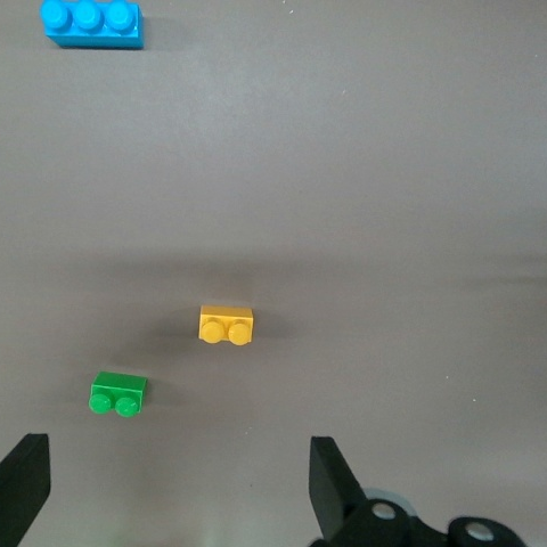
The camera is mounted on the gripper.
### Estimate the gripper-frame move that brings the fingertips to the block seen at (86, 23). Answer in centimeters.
left 11.2 / up 28.9 / forward 29.3

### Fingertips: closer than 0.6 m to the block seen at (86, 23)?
Yes.

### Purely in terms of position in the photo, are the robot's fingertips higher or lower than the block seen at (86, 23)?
Lower.

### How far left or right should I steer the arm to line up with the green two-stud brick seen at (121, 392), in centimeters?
left 9.8

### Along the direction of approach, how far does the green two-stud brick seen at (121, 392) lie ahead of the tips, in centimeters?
36.4

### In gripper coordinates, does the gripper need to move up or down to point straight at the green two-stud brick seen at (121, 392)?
down

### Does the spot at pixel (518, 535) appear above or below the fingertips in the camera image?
Below.

